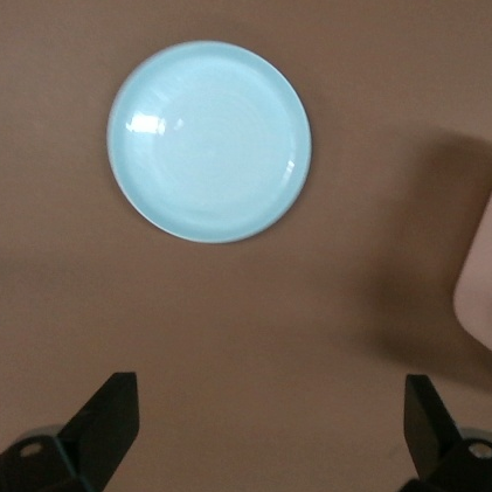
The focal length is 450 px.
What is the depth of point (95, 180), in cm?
43.0
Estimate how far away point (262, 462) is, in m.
0.479
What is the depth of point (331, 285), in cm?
47.2
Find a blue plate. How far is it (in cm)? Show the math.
Position in the image: (210, 138)
Edges: (108, 141), (310, 141)
Size in pixels = 310 − 108 = 202 px
Physical size ≈ 18.7 cm
Depth = focal length × physical size / size in pixels = 450 × 18.7 / 202 = 41.7 cm
